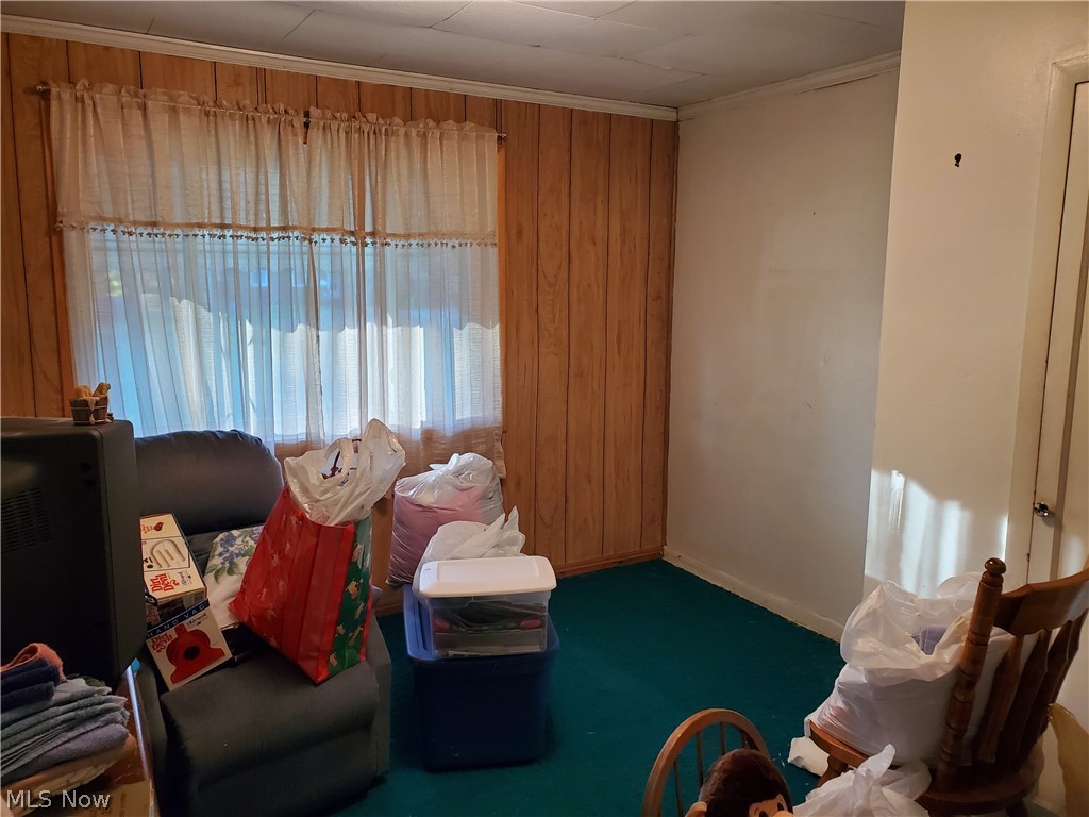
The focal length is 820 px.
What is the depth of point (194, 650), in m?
2.293
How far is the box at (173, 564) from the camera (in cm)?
258.4
